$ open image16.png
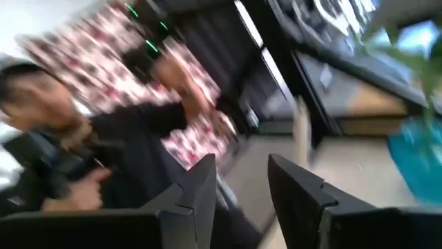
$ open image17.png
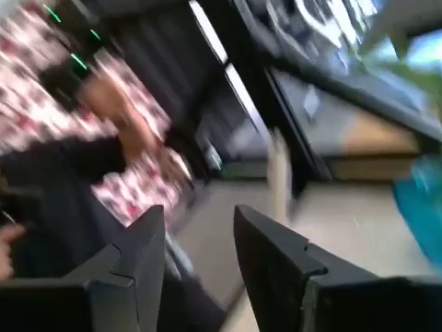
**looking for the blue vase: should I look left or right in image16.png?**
Right.

